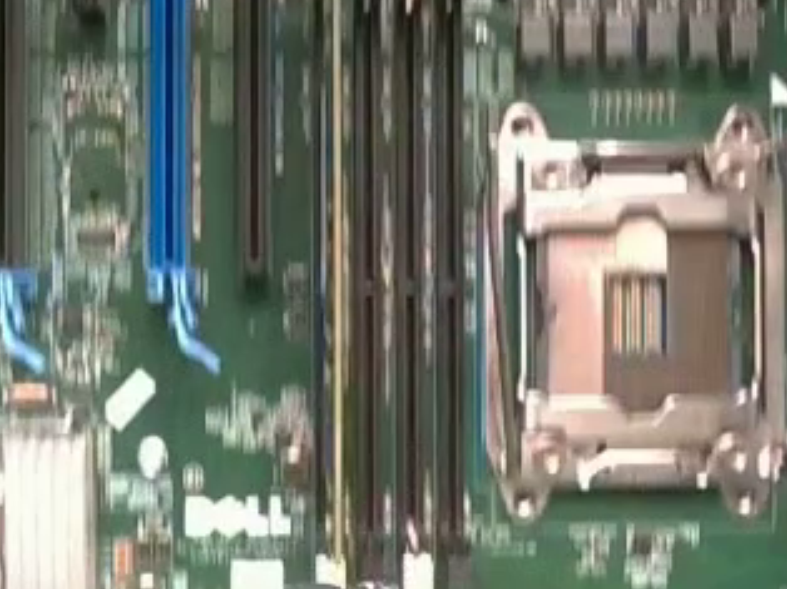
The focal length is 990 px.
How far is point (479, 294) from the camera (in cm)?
24.6
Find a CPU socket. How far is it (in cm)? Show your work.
Pixel: (632, 284)
Edges: (632, 145), (637, 490)
Size in the image = √((637 - 632)² + (490 - 145)²) = 345 px
Physical size ≈ 8.6 cm
Depth = focal length · physical size / size in the image = 990 · 8.6 / 345 = 24.7 cm
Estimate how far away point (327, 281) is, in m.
0.25
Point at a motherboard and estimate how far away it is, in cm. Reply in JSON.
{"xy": [354, 224], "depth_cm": 24.5}
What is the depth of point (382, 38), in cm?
24.6
